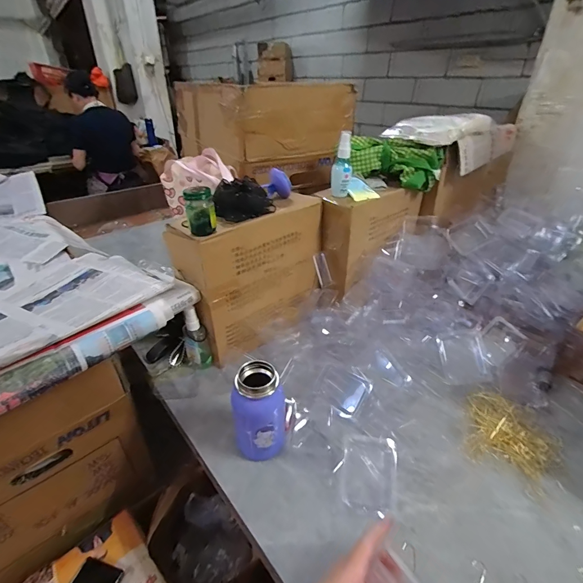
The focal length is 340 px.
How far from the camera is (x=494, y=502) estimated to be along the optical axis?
0.448 meters

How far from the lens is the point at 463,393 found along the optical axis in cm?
58.6

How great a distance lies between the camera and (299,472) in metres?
0.473

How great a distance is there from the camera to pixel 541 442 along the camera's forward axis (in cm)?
49.8

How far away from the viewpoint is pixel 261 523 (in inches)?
16.79

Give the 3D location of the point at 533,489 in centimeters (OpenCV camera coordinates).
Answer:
(33.2, 27.3, 46.2)

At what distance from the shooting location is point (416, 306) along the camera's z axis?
2.279 ft

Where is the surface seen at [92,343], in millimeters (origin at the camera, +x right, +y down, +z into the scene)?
(-278, 73, 469)

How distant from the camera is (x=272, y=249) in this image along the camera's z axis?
635mm

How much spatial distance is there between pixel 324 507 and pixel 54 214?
1.427 metres

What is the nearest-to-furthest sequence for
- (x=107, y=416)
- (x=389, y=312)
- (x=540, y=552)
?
(x=540, y=552), (x=107, y=416), (x=389, y=312)

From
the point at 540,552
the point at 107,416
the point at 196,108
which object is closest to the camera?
the point at 540,552

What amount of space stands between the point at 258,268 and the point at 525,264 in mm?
552

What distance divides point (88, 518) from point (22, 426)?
293mm

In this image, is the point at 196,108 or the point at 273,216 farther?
the point at 196,108

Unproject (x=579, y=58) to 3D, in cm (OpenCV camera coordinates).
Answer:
(67.6, -54.5, 78.8)

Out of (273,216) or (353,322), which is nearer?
(273,216)

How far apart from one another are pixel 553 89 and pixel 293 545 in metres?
1.134

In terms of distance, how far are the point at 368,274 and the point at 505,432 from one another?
368 millimetres

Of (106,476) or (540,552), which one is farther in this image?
(106,476)

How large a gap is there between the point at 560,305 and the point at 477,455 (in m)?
0.387

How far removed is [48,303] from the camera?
1.854 ft

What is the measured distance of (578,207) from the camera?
0.810m
